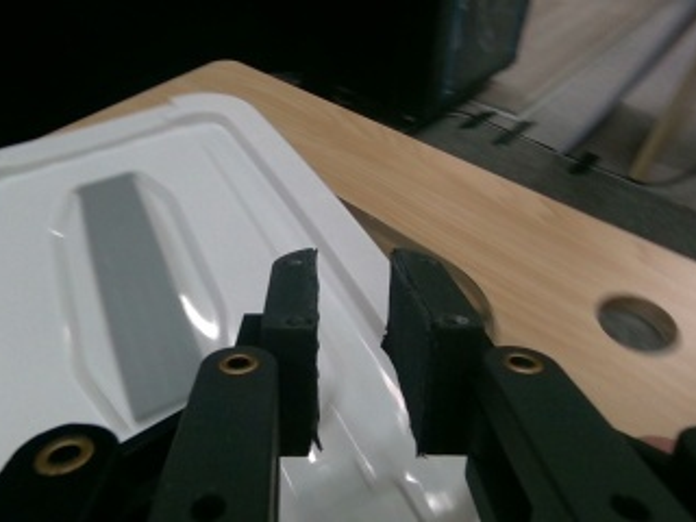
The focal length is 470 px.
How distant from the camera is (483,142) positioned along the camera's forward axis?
160.4cm

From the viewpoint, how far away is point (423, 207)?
411 mm

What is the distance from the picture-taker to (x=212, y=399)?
0.197ft

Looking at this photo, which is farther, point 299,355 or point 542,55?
point 542,55

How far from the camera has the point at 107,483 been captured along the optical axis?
0.050 meters

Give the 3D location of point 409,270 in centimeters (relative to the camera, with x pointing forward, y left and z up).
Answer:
(9.2, -1.2, -0.2)

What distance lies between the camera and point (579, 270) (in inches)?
14.27

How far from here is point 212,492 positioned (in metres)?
0.046

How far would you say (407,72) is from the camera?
1470 millimetres

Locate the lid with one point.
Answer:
[18,294]

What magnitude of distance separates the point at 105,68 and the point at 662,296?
1.117 m

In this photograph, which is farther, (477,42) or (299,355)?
(477,42)

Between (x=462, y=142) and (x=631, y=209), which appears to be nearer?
(x=631, y=209)

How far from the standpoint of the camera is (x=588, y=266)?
366 millimetres

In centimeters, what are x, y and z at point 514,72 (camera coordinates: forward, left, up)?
(195.4, -66.7, 76.0)

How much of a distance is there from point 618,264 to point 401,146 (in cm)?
21.7

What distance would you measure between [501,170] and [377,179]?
116.5 cm

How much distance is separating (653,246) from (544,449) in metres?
0.391
